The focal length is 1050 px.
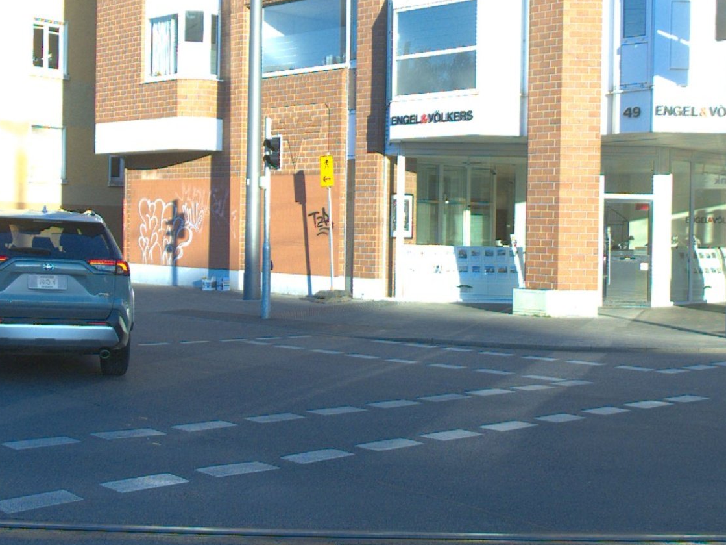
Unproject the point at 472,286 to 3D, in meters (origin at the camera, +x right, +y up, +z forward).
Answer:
(2.32, -0.29, 22.25)

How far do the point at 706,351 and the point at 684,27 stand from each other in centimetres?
651

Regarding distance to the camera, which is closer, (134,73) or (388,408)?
(388,408)

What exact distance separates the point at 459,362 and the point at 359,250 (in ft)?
32.4

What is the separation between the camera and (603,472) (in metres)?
6.69

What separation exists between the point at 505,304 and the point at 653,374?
8.73 metres

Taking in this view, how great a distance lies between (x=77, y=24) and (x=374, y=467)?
3139 cm

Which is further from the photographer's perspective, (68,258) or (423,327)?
(423,327)

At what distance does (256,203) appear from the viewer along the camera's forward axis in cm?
2279

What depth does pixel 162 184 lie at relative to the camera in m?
27.2

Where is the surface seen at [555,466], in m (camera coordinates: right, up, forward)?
(1.27, -1.22, 7.04)

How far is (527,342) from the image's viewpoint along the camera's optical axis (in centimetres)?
1553

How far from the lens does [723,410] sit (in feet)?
31.3

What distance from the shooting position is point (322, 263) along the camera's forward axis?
23.3m

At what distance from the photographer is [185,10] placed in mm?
25186

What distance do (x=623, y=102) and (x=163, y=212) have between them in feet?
42.4

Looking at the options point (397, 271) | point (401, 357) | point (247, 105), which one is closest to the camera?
point (401, 357)

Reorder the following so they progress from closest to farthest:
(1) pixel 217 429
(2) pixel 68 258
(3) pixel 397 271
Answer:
(1) pixel 217 429 < (2) pixel 68 258 < (3) pixel 397 271

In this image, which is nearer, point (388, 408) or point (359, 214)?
point (388, 408)

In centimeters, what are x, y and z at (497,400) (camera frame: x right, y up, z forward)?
(123, -112, 974)

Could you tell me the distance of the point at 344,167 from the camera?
22940 millimetres

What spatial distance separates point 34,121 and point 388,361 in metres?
24.7

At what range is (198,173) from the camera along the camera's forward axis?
26.2m
